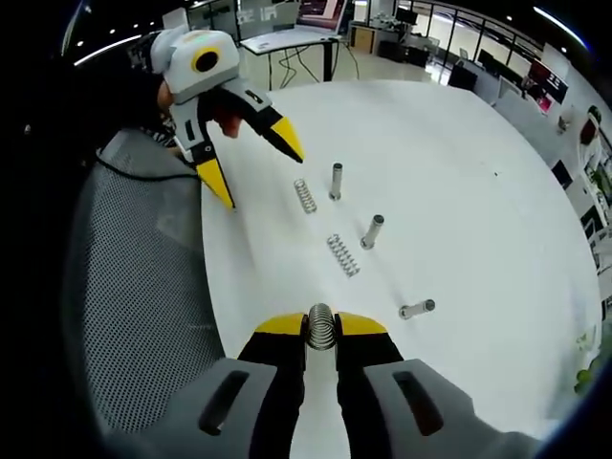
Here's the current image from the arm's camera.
<question>Estimate the camera's range to the spot at pixel column 261, row 280.
Options: 12.6 centimetres | 22.5 centimetres</question>
<answer>22.5 centimetres</answer>
<question>how far away is the spring @ column 321, row 326 from the camera in this shot
Options: 5.0 centimetres | 7.5 centimetres | 11.2 centimetres</question>
<answer>11.2 centimetres</answer>
<question>how far away is the spot at pixel column 232, row 351 from the camera in this shot
Options: 30.2 centimetres | 49.9 centimetres | 18.3 centimetres</question>
<answer>18.3 centimetres</answer>
